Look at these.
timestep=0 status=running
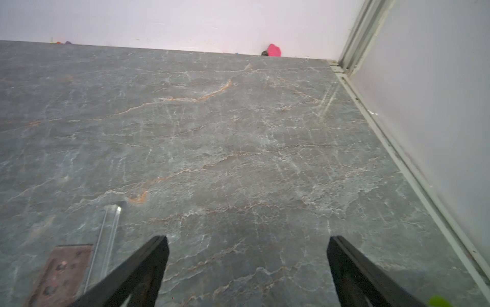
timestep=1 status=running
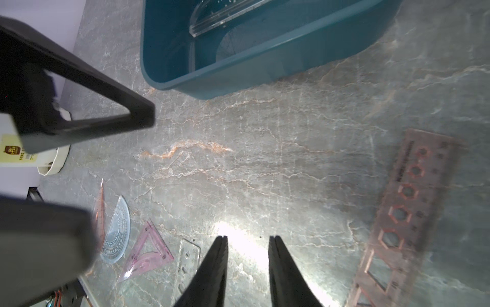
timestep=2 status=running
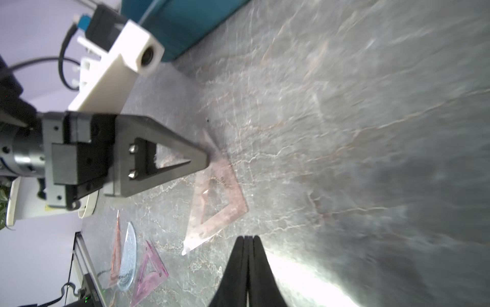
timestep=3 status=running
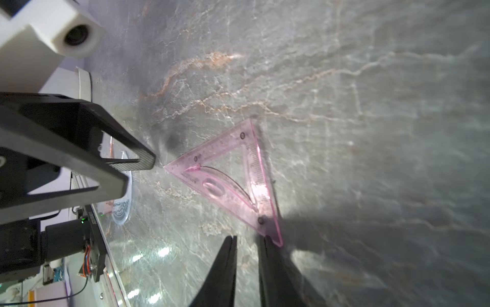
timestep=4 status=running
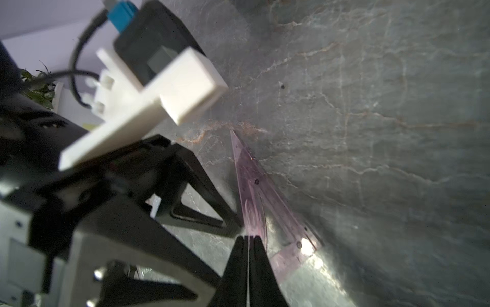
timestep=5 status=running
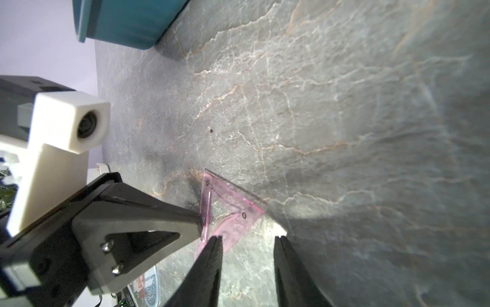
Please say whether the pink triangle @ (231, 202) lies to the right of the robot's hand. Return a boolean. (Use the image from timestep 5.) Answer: False
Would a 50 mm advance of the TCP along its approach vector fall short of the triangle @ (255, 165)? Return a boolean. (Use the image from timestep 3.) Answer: False
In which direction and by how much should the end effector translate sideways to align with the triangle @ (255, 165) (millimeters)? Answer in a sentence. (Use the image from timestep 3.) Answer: The off-center distance of the triangle @ (255, 165) from the gripper centerline is 5 mm to the right.
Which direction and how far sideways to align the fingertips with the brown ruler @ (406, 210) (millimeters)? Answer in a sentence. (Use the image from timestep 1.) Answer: I need to move sideways to line up with the brown ruler @ (406, 210), and the move is 118 mm to the right.
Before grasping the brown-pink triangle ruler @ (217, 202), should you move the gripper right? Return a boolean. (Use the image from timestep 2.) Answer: False
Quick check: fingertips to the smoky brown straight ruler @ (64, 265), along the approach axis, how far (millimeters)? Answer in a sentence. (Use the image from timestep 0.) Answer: Only counting the approach direction, the smoky brown straight ruler @ (64, 265) is forward of the fingertip plane by 21 mm.
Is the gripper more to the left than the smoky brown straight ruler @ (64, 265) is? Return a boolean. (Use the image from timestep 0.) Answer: False
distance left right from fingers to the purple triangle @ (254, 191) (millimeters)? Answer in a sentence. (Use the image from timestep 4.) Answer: To be in line with the purple triangle @ (254, 191), the fingertips should slide 7 mm to the right.
